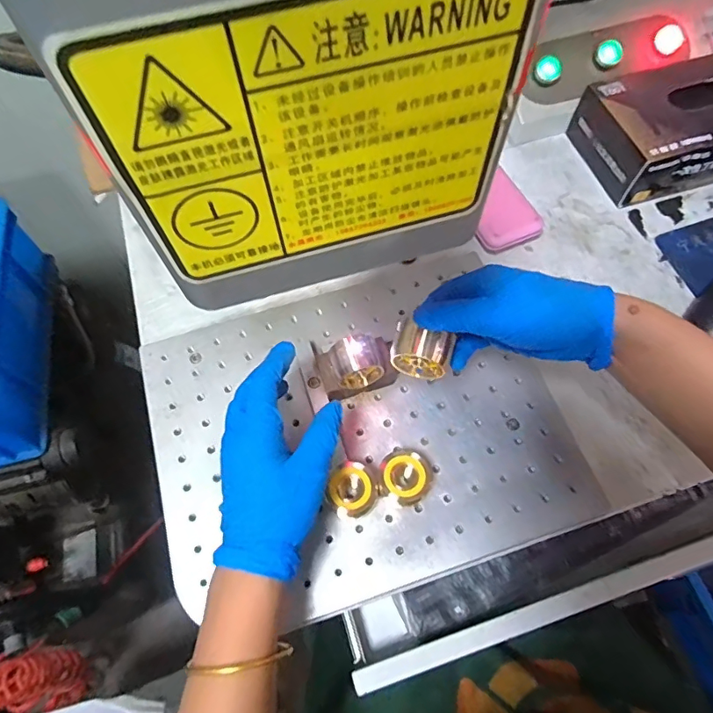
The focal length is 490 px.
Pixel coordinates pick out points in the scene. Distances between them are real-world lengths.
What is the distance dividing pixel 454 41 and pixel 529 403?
37.3 cm

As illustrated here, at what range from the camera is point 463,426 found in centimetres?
42.3

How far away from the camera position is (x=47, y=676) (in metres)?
0.76

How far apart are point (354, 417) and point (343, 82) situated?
1.142ft

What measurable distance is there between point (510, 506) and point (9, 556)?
28.09 inches

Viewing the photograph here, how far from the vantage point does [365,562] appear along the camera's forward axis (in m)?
0.38

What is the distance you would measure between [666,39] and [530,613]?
0.63m

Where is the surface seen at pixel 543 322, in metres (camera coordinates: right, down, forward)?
(0.117, -0.021, 0.308)

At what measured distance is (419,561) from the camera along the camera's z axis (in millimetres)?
379

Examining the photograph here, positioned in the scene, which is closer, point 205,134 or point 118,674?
point 205,134

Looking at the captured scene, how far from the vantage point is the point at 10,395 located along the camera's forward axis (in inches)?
23.21

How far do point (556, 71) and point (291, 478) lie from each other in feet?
1.69

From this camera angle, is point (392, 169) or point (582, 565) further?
point (582, 565)

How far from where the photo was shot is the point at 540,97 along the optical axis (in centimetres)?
55.3

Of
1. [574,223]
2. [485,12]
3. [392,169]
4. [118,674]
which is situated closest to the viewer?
[485,12]

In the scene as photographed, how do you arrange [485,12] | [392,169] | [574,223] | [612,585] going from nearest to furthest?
[485,12]
[392,169]
[612,585]
[574,223]

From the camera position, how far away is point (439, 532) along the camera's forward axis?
38.7 cm

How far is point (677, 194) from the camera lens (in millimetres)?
537

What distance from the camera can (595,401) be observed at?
43.3 centimetres

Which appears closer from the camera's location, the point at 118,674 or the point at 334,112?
the point at 334,112

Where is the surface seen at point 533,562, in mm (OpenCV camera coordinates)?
(156, 181, 433)

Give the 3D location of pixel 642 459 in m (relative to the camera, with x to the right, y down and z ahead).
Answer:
(0.241, 0.087, 0.415)

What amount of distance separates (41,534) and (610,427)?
2.831 ft
